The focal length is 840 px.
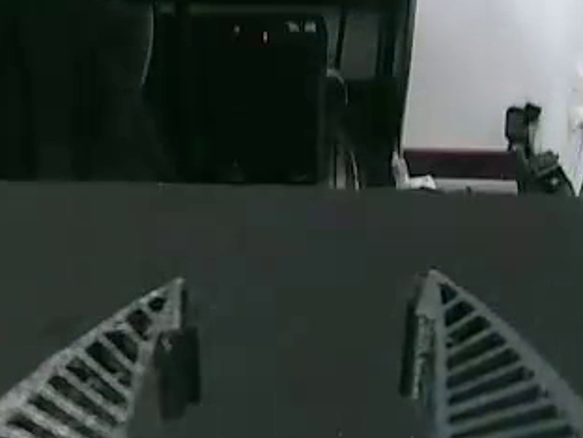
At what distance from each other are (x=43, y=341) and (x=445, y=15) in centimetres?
135.2

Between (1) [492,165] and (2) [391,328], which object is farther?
(1) [492,165]

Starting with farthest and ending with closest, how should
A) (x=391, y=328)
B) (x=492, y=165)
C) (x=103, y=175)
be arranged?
(x=492, y=165), (x=103, y=175), (x=391, y=328)

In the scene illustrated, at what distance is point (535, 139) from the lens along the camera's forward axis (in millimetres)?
1628

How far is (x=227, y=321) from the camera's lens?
1.192 ft

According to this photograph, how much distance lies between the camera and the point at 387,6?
1330 mm

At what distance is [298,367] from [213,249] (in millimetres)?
86

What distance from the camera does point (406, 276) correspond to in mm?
388

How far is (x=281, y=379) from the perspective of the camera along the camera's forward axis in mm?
335

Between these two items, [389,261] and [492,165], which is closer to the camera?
[389,261]

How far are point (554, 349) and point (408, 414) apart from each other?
0.073 m

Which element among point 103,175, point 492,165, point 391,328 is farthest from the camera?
point 492,165

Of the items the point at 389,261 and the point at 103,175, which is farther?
the point at 103,175

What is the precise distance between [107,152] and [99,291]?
48.2cm

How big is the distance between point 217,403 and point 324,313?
6.6cm

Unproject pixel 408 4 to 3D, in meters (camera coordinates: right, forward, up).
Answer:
(0.187, 1.330, 0.343)

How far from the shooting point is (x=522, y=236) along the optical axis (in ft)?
1.353

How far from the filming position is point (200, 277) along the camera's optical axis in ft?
1.266

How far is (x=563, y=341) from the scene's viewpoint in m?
0.355

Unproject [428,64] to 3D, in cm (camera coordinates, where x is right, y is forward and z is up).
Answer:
(26.8, 162.4, 30.0)

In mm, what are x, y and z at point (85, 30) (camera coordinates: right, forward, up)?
(-196, 790, 178)

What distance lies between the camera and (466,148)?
1716 millimetres

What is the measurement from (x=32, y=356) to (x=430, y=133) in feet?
4.689
